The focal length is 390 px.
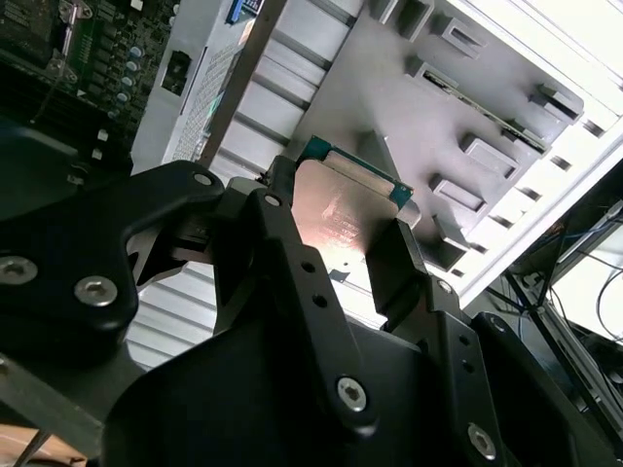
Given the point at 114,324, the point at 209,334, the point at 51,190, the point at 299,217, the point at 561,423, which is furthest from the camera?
the point at 209,334

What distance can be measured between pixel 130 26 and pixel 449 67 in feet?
0.864

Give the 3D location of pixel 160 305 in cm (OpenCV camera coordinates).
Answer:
(-19.2, 9.5, 49.4)

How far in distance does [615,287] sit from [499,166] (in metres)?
1.387

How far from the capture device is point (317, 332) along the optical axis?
0.230ft

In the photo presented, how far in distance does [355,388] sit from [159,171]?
0.072 m

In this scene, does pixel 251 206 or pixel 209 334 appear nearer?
pixel 251 206

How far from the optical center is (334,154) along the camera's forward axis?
0.447 ft

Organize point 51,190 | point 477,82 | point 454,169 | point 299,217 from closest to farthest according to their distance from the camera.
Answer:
point 299,217, point 51,190, point 477,82, point 454,169

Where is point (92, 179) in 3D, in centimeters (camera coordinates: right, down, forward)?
(-19.2, -4.6, 34.0)

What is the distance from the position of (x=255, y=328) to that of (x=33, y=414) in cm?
3.8

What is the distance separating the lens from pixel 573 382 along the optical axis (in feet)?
3.296

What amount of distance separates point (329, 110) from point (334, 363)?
0.315 meters

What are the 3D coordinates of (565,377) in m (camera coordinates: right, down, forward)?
(1.227, 0.699, 1.834)

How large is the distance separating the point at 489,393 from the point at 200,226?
0.079 m

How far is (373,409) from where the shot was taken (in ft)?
0.203

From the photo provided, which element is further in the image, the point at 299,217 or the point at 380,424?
the point at 299,217

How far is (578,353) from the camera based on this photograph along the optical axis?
1.106 m

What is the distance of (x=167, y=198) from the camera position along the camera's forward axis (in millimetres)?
93

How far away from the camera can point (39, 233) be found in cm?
6.8

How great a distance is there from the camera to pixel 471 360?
86mm

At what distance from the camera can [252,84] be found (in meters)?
0.346
